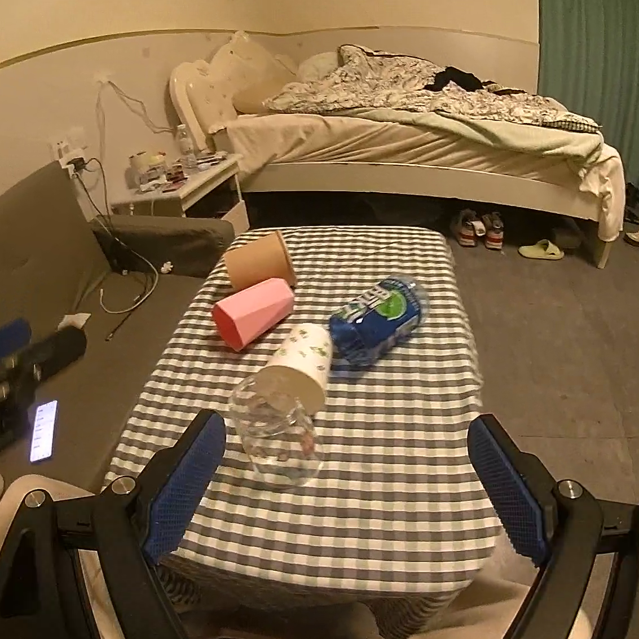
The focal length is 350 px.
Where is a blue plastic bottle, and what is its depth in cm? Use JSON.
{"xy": [387, 312], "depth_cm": 37.5}
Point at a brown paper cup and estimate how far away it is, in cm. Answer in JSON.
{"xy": [264, 258], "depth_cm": 45.6}
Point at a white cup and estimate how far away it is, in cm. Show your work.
Position in the image: (296, 373)
Edge pixels: (267, 363), (328, 371)
Apparent span = √((328 - 267)² + (371 - 363)²) = 62 px
Physical span ≈ 6.0 cm
Depth = focal length · physical span / apparent span = 350 · 6.0 / 62 = 33.9 cm
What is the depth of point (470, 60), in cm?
203.1
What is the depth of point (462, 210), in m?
1.655
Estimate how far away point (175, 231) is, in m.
0.888
